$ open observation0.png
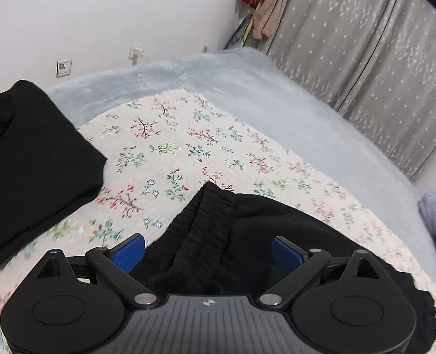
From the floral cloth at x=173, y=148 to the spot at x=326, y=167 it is 35.1 cm.
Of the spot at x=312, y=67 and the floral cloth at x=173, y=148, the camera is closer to the floral cloth at x=173, y=148.
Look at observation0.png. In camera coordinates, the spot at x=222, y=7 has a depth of 142.3 cm.
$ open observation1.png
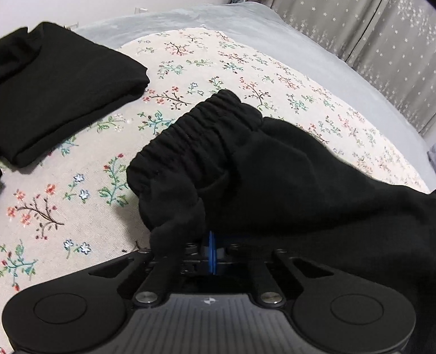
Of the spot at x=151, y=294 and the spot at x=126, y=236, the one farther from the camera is the spot at x=126, y=236.
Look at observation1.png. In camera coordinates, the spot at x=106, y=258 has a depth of 12.3 cm.
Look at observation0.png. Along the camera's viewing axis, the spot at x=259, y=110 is 52.7 cm out.
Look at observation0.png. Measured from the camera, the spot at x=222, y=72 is 65.9 cm away.
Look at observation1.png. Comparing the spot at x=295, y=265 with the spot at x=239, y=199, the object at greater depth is the spot at x=239, y=199.
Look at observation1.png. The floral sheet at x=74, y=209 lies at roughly 13.3 cm from the camera.
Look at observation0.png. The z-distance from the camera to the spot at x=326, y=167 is 45.0 cm.
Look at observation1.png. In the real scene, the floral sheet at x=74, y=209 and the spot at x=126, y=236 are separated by 4.8 cm, point to point.
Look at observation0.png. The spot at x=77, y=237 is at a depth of 17.7 cm.
